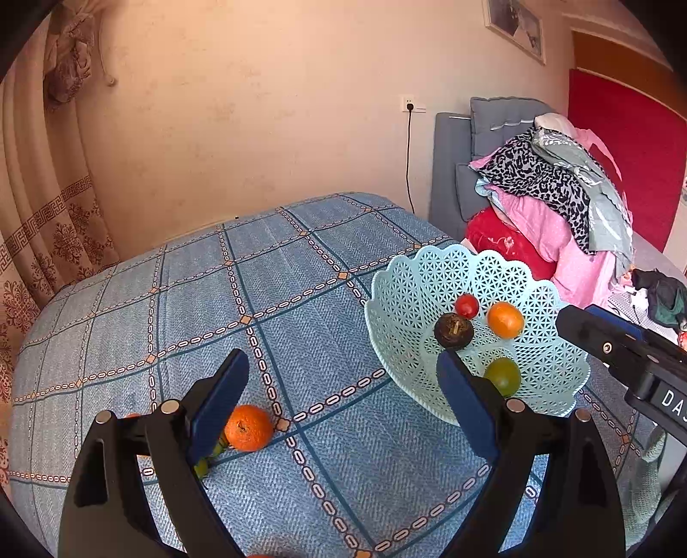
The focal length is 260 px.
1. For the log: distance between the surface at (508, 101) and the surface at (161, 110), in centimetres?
184.8cm
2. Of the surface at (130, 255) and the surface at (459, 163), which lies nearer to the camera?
The surface at (130, 255)
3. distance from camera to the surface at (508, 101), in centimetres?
110.8cm
